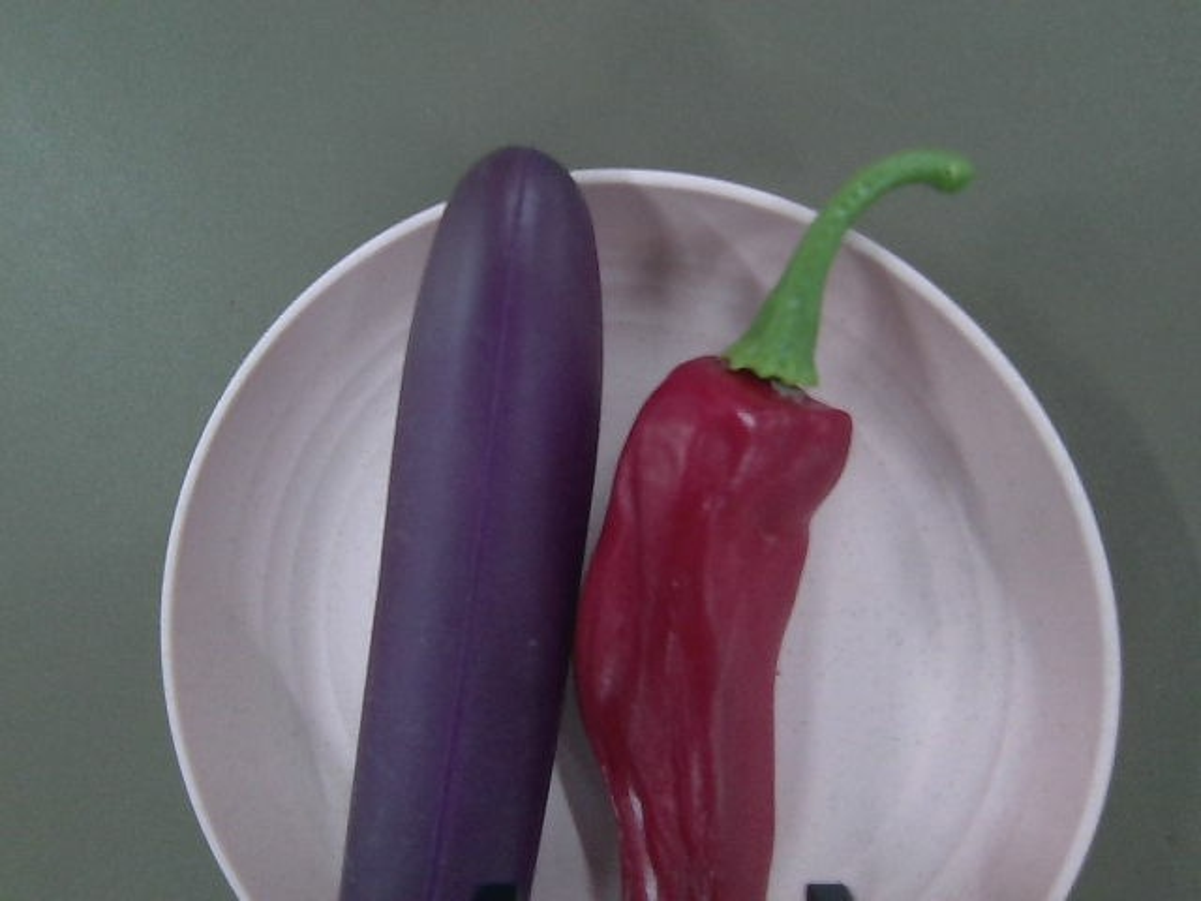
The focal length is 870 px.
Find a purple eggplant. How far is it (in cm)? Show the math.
Pixel: (481, 562)
Edge pixels: (386, 518), (585, 542)
Span in pixels = sqrt((585 - 386)^2 + (542 - 518)^2) = 200 px
Physical span: about 3.9 cm
Depth = focal length * physical span / span in pixels = 870 * 3.9 / 200 = 17.0 cm
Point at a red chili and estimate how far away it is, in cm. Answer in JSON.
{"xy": [706, 601], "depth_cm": 16.4}
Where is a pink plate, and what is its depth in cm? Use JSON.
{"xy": [939, 659], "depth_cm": 19.6}
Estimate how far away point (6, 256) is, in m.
0.239
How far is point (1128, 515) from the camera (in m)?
0.193
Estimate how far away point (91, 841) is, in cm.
23.6
